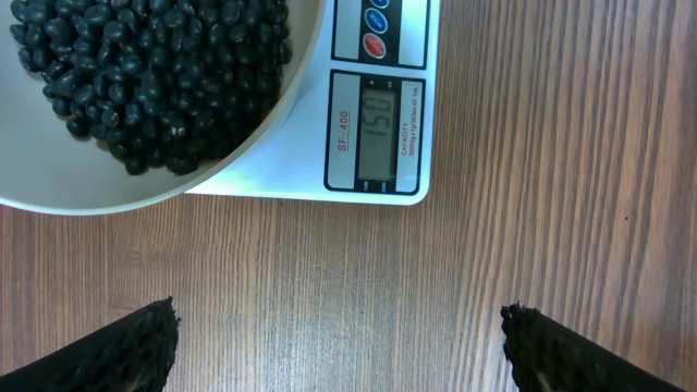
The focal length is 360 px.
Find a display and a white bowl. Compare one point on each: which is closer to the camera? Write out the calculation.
Display: at (376, 159), depth ≈ 20.2 cm
White bowl: at (63, 179), depth ≈ 14.5 cm
Comparison: 14.5 < 20.2
Closer to the camera: white bowl
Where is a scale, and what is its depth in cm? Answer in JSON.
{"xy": [346, 151], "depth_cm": 19.9}
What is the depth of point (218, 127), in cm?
16.7
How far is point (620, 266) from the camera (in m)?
0.228
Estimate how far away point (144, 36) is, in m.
0.157
